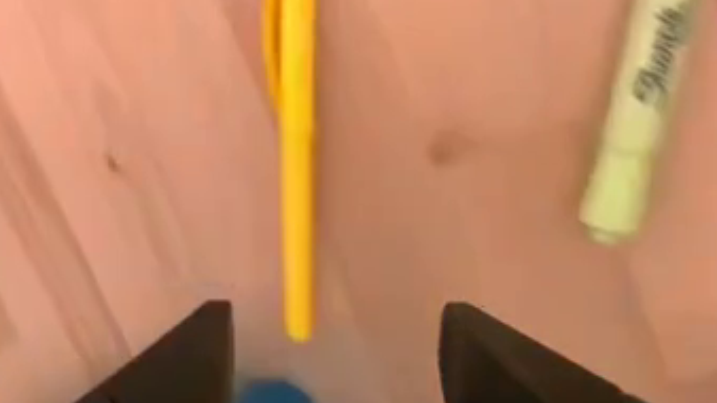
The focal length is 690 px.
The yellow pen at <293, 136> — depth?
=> 23.7 centimeters
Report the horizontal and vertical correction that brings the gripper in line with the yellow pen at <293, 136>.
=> 0.7 centimeters to the left, then 0.2 centimeters up
